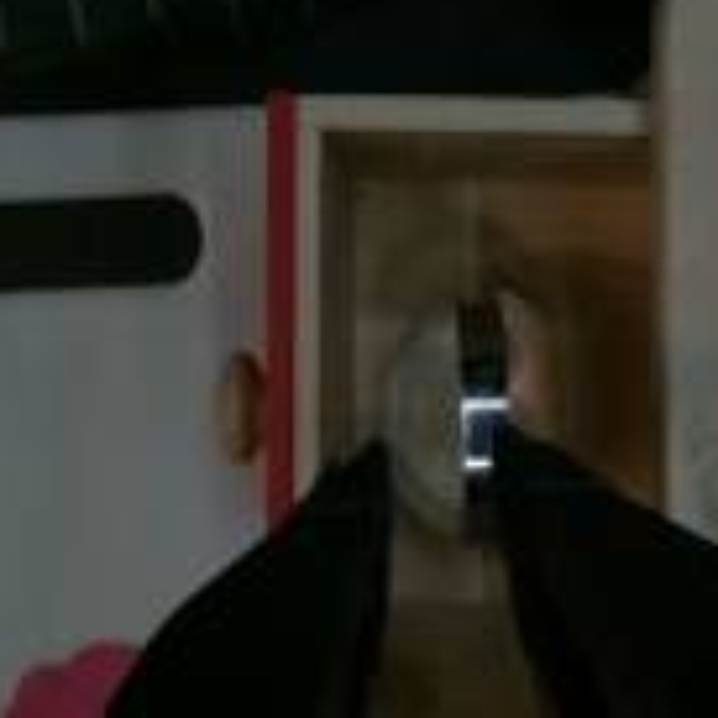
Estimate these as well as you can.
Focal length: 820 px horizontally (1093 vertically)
> What depth would a depth sensor at the camera report for the surface at [615, 70]?
270 millimeters
> What depth would a depth sensor at the camera report for the surface at [374, 301]?
269 millimeters
> What depth would a depth sensor at the camera report for the surface at [374, 23]?
274 millimeters
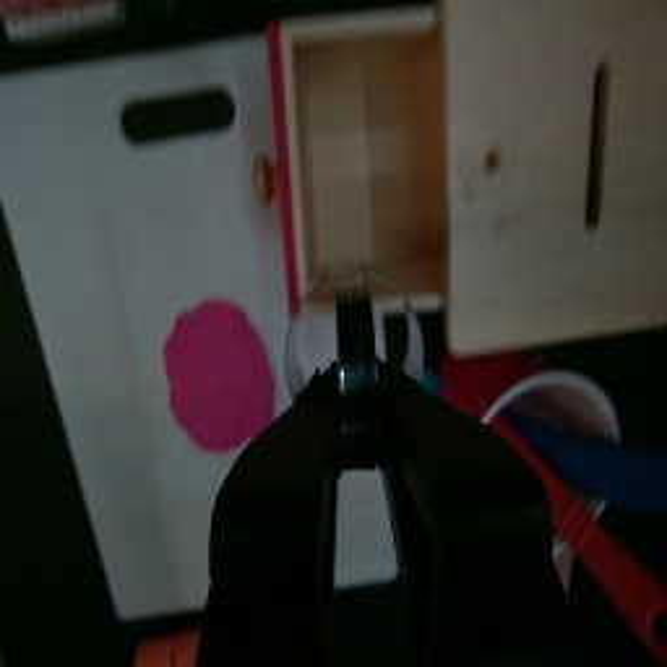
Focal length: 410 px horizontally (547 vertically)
> What depth would a depth sensor at the camera report for the surface at [629, 300]?
216 millimeters
> What depth would a depth sensor at the camera report for the open drawer seen at [363, 118]?
289 millimeters
> What depth would a depth sensor at the camera report for the surface at [246, 259]?
314 millimeters
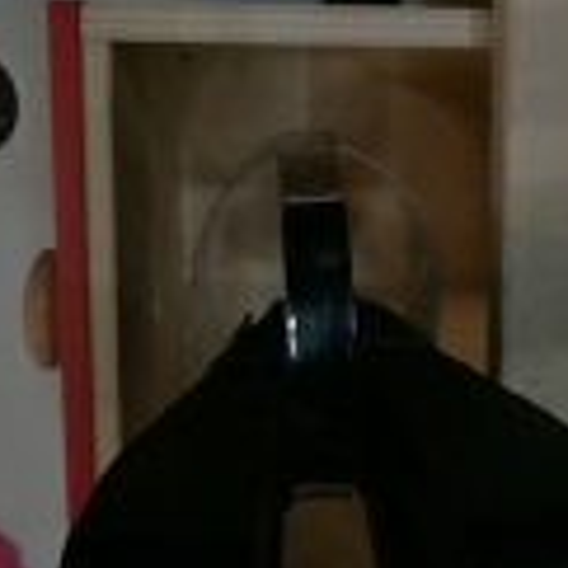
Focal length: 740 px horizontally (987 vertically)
> What depth would a depth sensor at the camera report for the surface at [194, 222]?
231 millimeters
> What depth would a depth sensor at the camera report for the surface at [91, 420]?
154 millimeters
> What depth would a depth sensor at the camera report for the surface at [415, 152]?
228 millimeters
